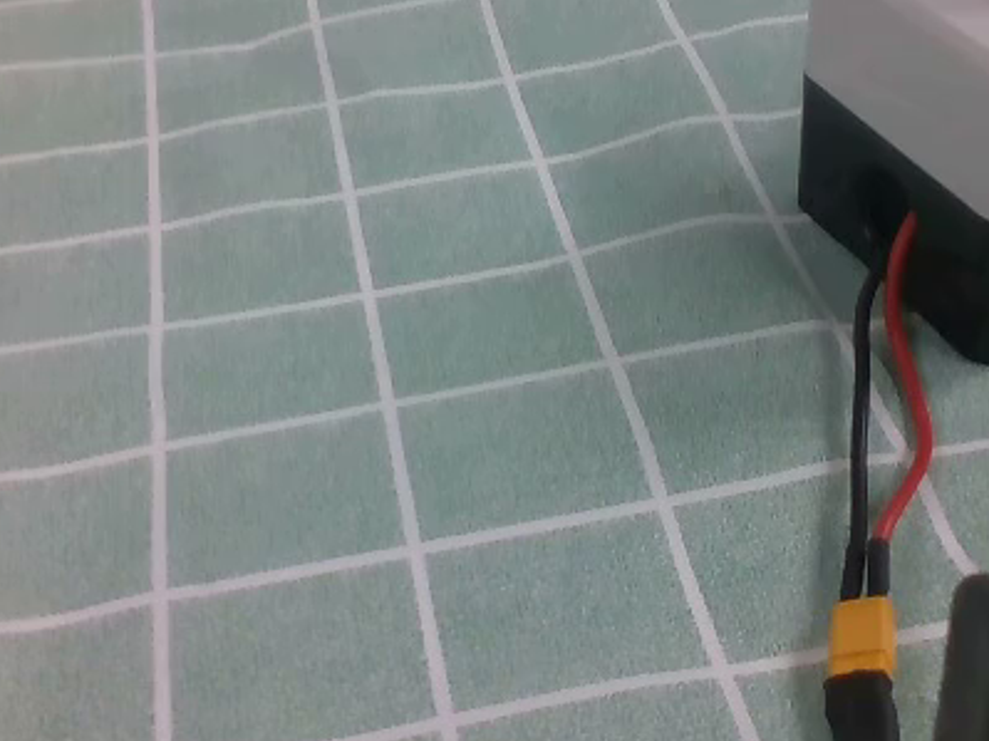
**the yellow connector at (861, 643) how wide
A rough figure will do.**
0.01 metres

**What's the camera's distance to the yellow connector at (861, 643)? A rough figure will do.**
0.25 metres

